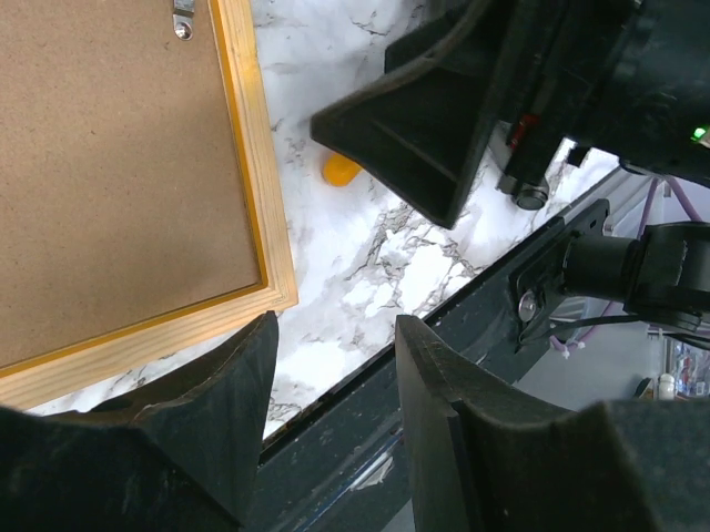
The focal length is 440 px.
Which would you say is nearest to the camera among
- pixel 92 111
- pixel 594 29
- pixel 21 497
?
pixel 21 497

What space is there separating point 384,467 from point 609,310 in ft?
1.272

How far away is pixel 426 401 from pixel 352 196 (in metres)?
0.186

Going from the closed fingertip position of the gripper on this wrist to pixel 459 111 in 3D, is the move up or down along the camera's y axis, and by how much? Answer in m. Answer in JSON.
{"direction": "up", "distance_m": 0.076}

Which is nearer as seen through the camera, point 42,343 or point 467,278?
point 42,343

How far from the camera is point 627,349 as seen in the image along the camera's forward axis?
2.065ft

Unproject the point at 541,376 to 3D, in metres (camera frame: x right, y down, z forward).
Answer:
(0.197, 0.112, 0.462)

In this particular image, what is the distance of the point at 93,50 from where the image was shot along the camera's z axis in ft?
0.514

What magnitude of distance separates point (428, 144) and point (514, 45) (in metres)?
0.054

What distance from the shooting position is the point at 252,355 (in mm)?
113

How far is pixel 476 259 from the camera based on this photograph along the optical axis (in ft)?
1.157

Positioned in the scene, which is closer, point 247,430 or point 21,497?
point 21,497

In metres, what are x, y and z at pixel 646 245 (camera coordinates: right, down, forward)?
(0.253, -0.023, 0.377)

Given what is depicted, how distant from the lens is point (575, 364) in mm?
513

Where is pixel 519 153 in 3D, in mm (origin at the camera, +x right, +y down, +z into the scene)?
(62, -45, 166)

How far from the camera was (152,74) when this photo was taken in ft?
0.557

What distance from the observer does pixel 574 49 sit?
0.443 ft

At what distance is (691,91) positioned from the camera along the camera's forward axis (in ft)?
0.446

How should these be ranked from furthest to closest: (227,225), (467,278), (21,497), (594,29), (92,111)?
(467,278)
(227,225)
(92,111)
(594,29)
(21,497)

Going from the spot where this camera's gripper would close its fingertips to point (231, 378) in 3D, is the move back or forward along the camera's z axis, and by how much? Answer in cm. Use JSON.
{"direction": "back", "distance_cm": 5.6}

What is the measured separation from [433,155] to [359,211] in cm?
9.9

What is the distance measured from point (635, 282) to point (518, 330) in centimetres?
10.7

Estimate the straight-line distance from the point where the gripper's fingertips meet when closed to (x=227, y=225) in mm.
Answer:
83

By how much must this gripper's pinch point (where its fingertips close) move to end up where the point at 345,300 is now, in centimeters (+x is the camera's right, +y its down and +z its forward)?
(-0.1, 0.0, 12.0)

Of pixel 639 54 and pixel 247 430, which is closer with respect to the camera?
pixel 247 430

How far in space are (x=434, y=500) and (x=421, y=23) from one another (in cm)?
27.5

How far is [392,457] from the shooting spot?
320 millimetres
